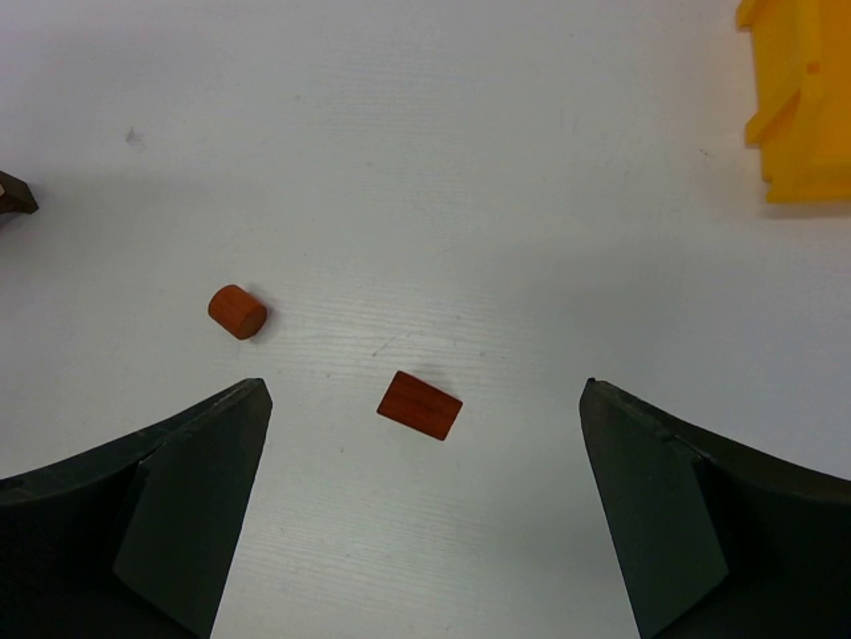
**Question:** If this photo were rotated 90 degrees clockwise, would the round block at (241, 313) end up above or below the reddish-brown wooden block at (412, 402)?
**Answer:** Above

**Question:** If this photo were mirrored horizontally, would the reddish-brown wooden block at (412, 402) appear to the right or left of the round block at (241, 313)?
**Answer:** Left

